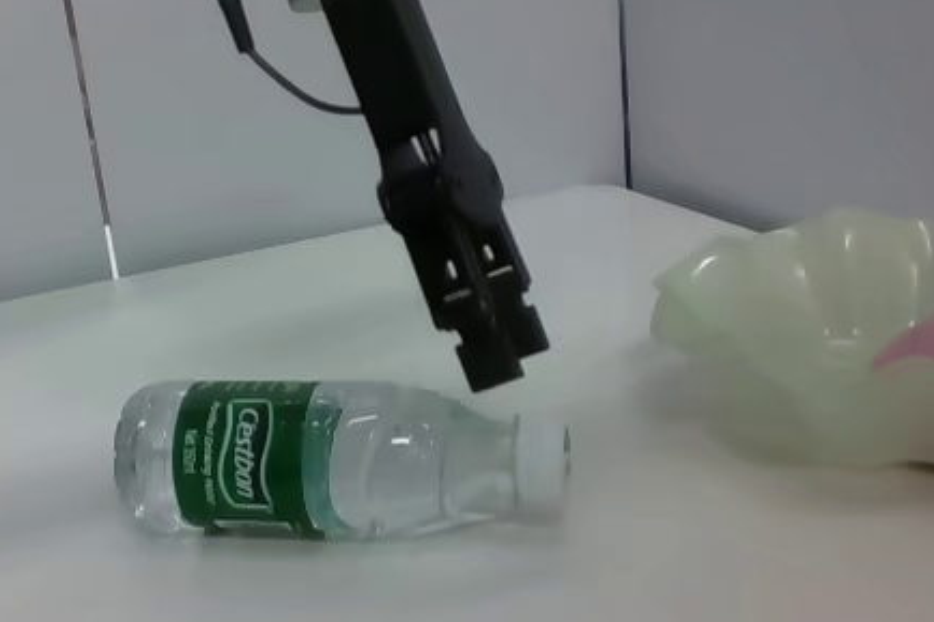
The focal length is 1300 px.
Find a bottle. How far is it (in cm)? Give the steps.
Position in the image: (304, 459)
Edge pixels: (115, 460), (567, 460)
Span in the image = 567 - 115 = 452 px
Physical span: about 18.0 cm
Distance = focal length * physical span / span in the image = 1300 * 18.0 / 452 = 51.8 cm
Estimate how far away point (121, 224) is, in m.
0.93
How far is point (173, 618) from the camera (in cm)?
47.4
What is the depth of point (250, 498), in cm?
50.1
